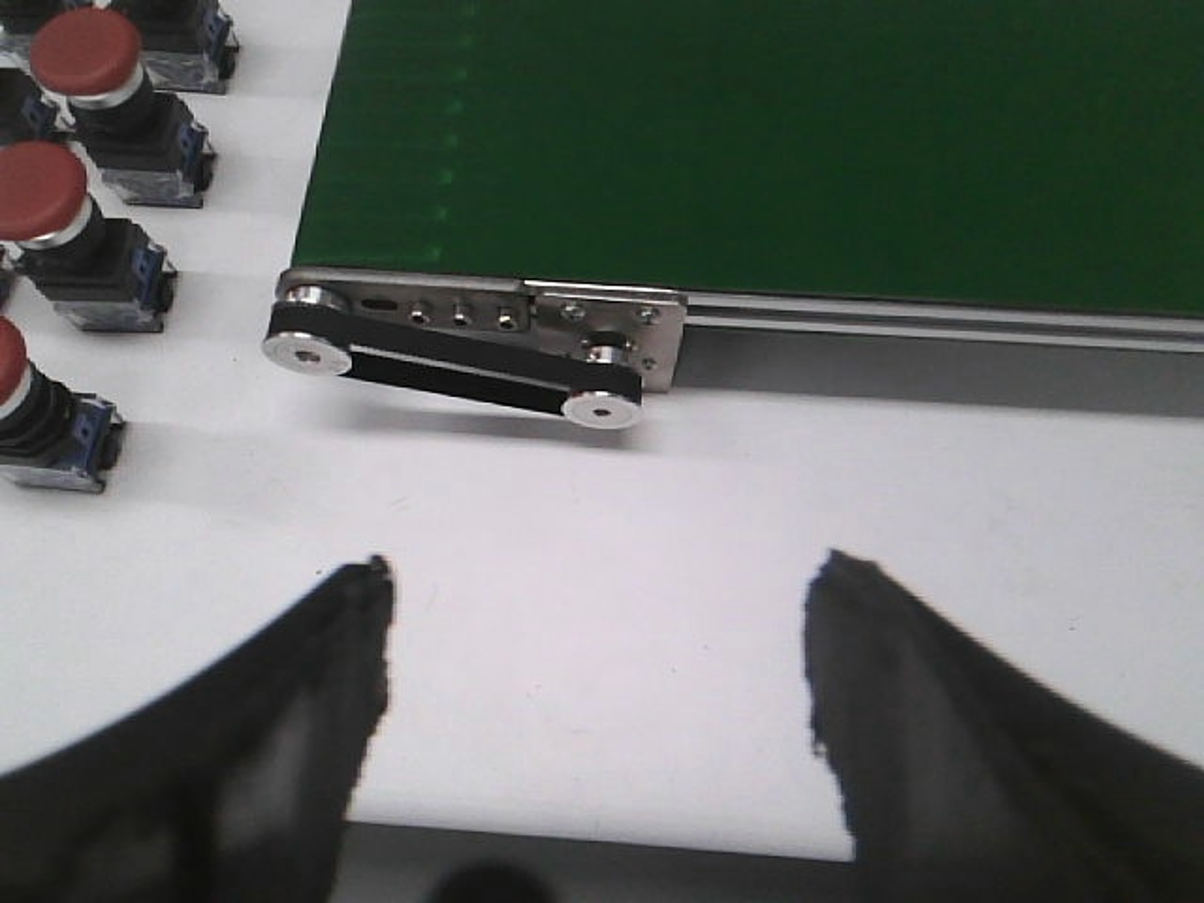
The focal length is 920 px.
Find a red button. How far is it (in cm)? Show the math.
Location: (85, 51)
Opposite edges: (31, 51), (140, 51)
Size in the image = 140 - 31 = 109 px
Real size: about 3.7 cm
Depth = focal length * real size / size in the image = 920 * 3.7 / 109 = 31.2 cm
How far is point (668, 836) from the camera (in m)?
0.292
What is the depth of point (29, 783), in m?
0.069
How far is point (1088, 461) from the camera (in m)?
0.342
